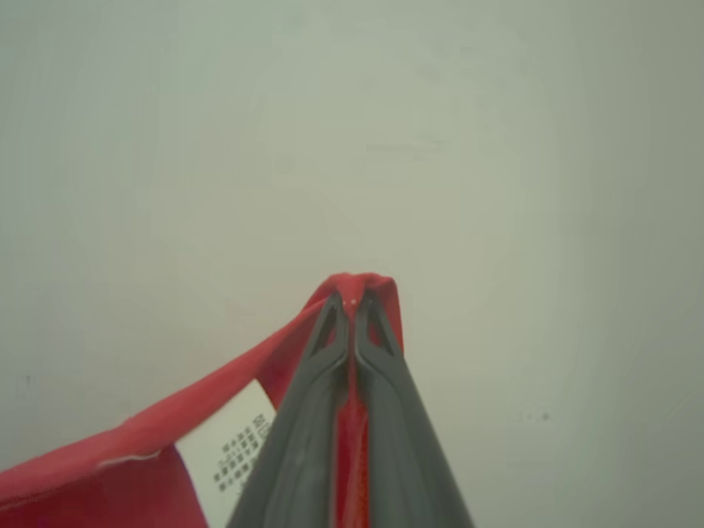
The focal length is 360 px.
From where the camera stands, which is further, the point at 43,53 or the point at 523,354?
the point at 43,53

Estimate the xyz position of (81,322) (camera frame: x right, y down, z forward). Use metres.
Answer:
(-0.312, 0.067, 0.415)

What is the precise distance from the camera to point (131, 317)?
0.413 meters

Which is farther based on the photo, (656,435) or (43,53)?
(43,53)

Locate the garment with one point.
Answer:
[117,455]

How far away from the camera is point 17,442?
1.336 feet

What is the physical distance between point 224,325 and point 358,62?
0.328 metres

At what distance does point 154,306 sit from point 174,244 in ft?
0.247

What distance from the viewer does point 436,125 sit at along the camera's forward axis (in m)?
0.400

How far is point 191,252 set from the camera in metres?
0.413

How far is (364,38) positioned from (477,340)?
1.168 feet

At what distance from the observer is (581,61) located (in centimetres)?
38.4

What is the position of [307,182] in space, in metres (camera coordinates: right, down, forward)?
(-0.048, -0.090, 0.409)

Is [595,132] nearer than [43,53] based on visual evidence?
Yes

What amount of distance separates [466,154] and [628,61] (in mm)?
201

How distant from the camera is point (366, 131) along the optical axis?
1.331 feet

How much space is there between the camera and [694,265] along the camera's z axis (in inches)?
14.52

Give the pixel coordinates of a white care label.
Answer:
[234, 440]

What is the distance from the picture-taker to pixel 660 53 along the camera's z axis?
0.374m
